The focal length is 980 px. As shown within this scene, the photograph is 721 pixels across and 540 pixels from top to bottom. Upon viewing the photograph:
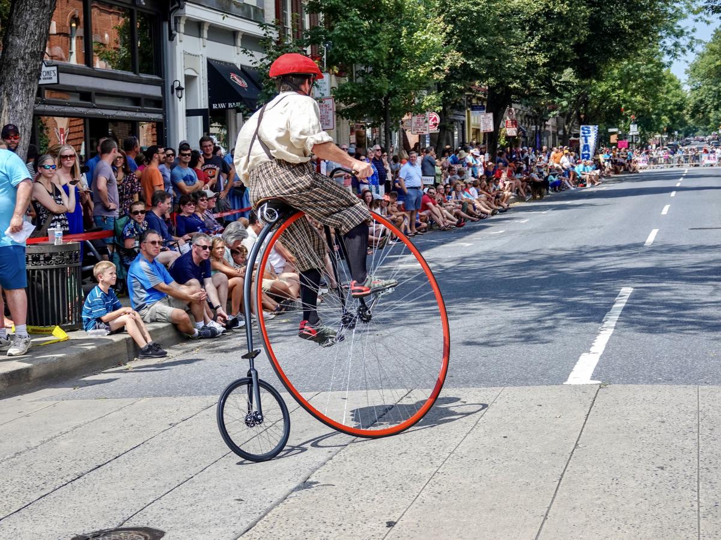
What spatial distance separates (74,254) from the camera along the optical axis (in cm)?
1019

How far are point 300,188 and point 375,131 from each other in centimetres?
3955

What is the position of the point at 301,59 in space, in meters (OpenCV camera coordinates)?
(-0.32, -1.15, 5.36)

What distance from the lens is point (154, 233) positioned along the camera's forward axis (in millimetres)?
10359

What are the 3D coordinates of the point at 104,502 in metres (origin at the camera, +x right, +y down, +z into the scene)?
(-1.22, 1.11, 4.69)

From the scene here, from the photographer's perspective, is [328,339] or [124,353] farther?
[124,353]

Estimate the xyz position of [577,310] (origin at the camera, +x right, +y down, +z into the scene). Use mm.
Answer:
(2198, 413, 9953)

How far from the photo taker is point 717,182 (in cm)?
4506

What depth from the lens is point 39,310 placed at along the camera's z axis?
9961mm

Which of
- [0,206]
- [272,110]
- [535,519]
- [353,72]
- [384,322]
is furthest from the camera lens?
[353,72]

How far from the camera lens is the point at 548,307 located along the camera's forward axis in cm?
1038

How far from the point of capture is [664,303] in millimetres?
10133

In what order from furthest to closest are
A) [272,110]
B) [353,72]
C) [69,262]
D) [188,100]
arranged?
[353,72] → [188,100] → [69,262] → [272,110]

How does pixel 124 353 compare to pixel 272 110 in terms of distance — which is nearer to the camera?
pixel 272 110

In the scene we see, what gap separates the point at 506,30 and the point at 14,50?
101ft

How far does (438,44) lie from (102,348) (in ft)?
74.2

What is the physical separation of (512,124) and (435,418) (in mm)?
62356

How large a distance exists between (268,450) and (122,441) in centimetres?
106

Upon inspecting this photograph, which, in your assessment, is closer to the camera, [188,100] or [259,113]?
[259,113]

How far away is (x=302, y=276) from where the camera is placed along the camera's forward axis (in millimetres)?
5727

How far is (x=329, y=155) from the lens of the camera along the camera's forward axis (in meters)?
5.12

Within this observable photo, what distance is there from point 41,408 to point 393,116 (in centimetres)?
2304

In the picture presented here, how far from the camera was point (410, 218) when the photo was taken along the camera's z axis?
23312 millimetres
